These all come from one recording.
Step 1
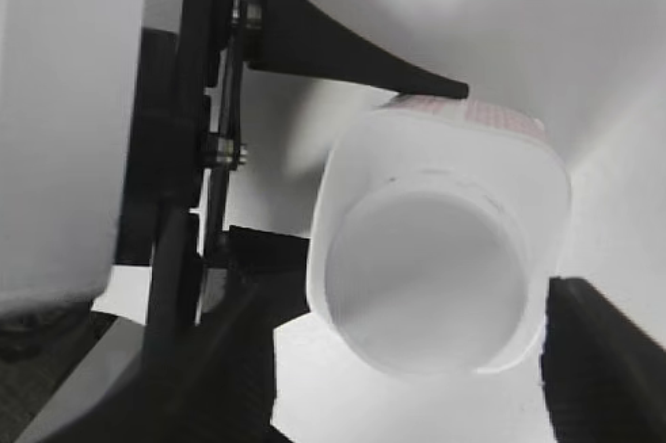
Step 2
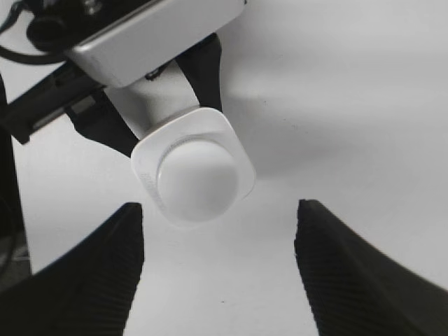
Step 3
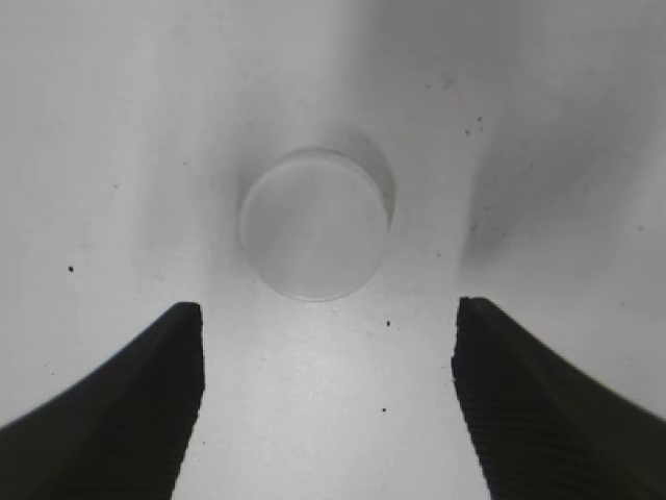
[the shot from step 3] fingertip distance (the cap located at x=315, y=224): 3 centimeters
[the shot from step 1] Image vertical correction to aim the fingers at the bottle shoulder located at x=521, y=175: up
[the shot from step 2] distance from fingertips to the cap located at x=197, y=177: 4 centimeters
